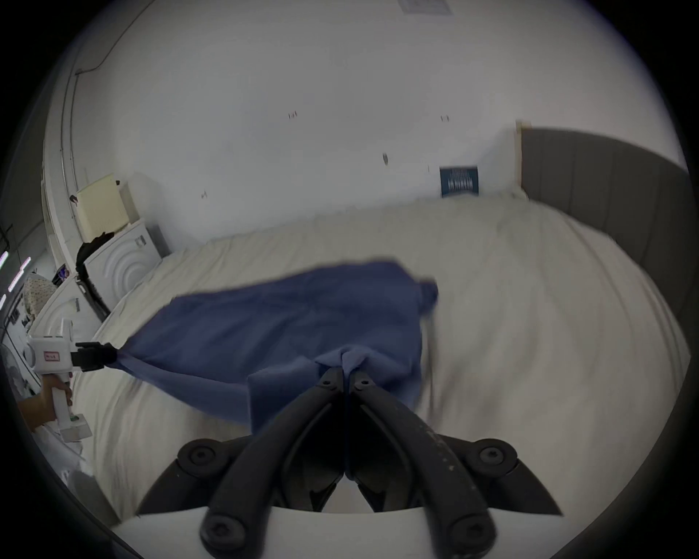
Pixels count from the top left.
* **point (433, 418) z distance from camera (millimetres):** 161
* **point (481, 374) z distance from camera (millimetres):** 180
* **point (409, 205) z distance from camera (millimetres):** 706
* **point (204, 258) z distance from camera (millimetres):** 726
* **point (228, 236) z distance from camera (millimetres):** 1078
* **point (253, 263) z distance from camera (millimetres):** 543
